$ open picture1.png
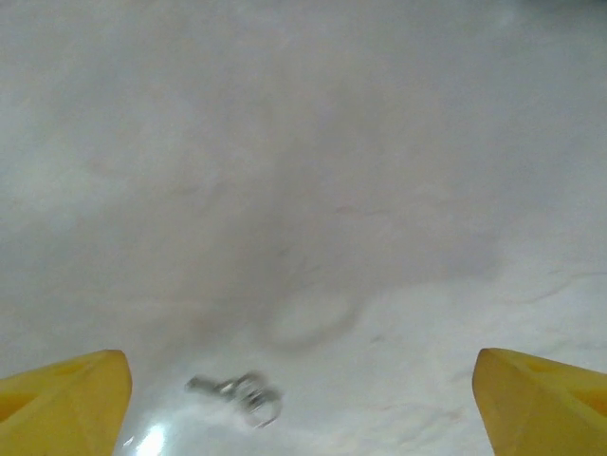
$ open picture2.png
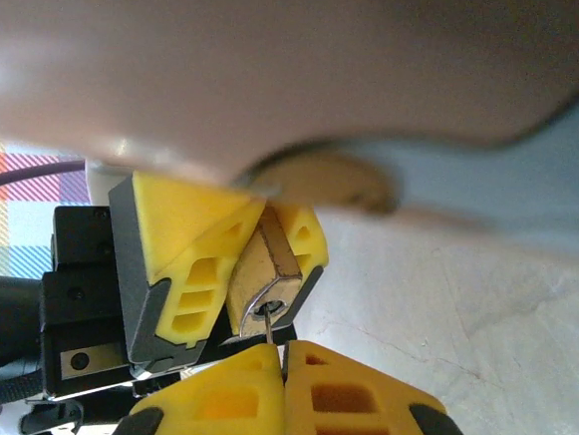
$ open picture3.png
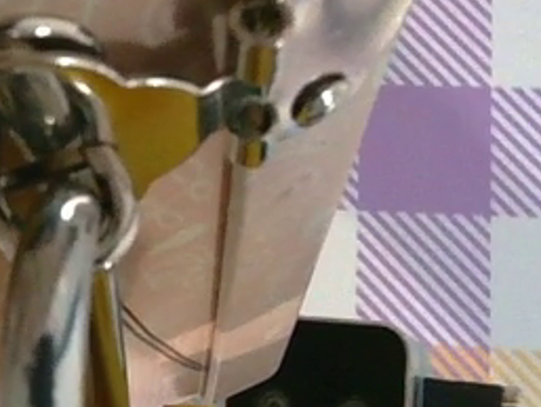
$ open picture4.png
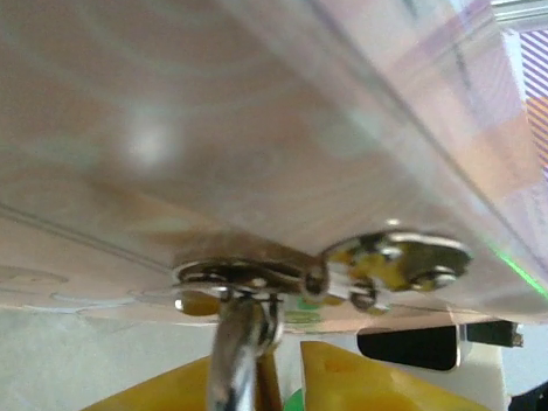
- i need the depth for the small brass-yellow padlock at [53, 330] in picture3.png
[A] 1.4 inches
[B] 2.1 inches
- B
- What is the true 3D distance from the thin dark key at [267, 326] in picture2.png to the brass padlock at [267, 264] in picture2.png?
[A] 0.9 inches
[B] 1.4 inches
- A
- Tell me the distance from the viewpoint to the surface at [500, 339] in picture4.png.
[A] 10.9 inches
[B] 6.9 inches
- B
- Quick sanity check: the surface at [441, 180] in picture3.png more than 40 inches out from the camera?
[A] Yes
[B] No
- B
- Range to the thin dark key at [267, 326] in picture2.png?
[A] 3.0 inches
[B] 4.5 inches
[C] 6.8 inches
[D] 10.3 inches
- B
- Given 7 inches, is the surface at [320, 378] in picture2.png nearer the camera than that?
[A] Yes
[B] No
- A
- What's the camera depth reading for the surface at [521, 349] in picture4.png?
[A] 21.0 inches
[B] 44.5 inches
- A
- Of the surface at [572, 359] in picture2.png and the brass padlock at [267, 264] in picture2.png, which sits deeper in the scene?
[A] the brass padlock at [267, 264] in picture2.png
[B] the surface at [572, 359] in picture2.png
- B
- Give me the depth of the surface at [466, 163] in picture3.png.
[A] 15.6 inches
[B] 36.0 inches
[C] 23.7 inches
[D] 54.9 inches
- C
